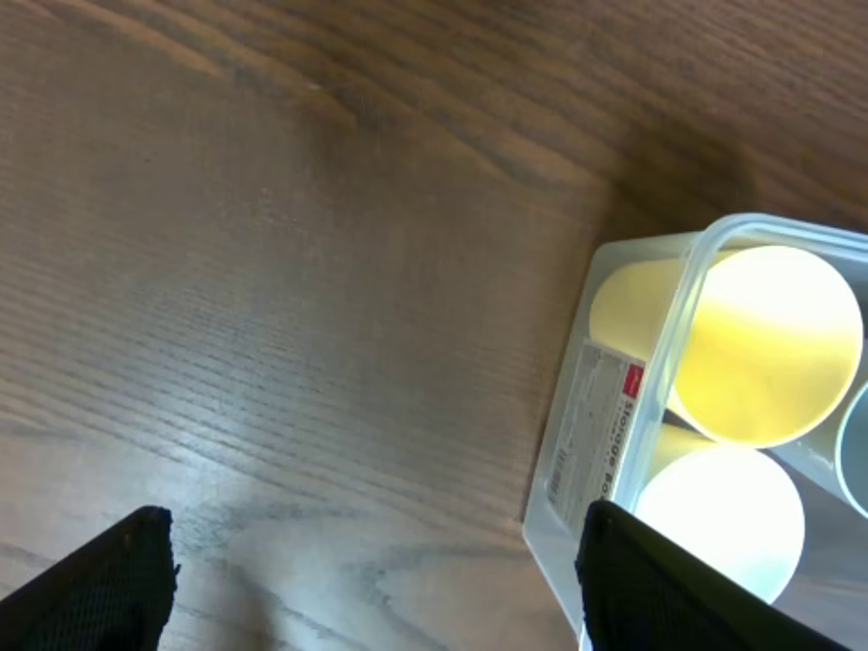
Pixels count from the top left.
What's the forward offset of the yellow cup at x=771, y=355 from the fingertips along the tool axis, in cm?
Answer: 13.8
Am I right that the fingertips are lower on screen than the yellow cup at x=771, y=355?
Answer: Yep.
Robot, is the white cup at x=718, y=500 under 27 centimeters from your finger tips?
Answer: Yep.
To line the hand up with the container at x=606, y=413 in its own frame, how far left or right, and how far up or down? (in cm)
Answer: right 9.8; down 6.3
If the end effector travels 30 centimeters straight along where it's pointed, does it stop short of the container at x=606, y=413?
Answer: Nope.
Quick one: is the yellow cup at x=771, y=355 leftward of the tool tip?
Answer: Nope.
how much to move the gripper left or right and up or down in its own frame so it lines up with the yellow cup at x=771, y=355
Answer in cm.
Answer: right 16.6; down 4.3
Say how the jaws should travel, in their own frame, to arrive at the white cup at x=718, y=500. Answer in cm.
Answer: right 13.6; down 8.5; forward 10.0
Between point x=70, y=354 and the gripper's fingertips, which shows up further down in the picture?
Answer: The gripper's fingertips.
